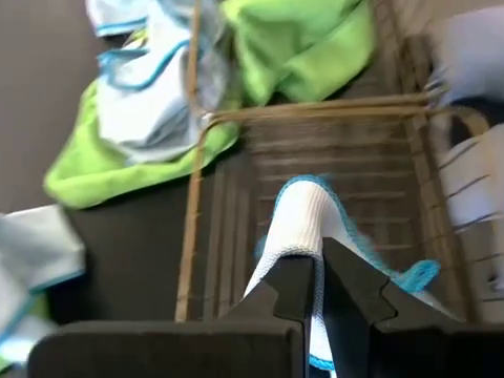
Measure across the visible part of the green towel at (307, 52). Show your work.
Real span ~ 16.4 cm
Edges: (236, 52), (371, 52)
Span in pixels = 371 - 236 = 135 px
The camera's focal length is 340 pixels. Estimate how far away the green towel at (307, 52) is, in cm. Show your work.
Depth = focal length * real span / span in pixels = 340 * 16.4 / 135 = 41.3 cm
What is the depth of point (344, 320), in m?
0.073
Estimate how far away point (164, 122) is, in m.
0.364
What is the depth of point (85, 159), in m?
0.393
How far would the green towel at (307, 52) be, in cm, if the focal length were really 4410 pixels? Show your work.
Depth = focal length * real span / span in pixels = 4410 * 16.4 / 135 = 535.7 cm
